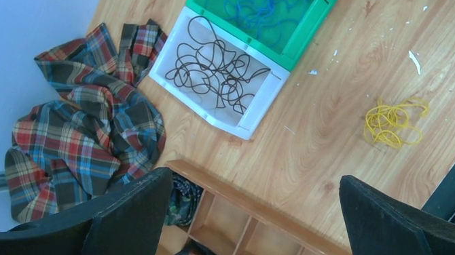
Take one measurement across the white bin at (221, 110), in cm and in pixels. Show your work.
Physical size ≈ 18.5 cm
Edges: (164, 44), (268, 108)
Size in pixels = √((268 - 164)² + (108 - 44)²) = 122 px
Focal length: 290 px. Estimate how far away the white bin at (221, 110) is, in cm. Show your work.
Depth = focal length × physical size / size in pixels = 290 × 18.5 / 122 = 44.0 cm
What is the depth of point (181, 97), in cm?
43.7
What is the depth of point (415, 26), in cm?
39.0
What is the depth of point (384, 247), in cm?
9.4
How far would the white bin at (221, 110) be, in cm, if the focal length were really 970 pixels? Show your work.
Depth = focal length × physical size / size in pixels = 970 × 18.5 / 122 = 147.1 cm
